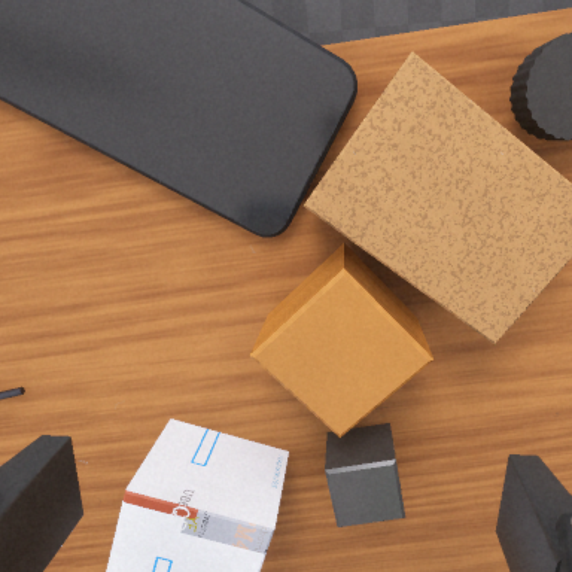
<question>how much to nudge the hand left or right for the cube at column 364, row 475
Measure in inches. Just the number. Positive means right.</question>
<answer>0.7</answer>
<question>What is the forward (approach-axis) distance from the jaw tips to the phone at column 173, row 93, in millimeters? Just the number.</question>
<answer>107</answer>
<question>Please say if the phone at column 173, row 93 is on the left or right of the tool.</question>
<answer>left</answer>
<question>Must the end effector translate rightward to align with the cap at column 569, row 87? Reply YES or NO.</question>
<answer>YES</answer>
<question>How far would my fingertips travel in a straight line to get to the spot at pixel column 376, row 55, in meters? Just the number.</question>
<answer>0.152</answer>
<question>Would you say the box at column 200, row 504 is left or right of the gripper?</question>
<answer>left</answer>
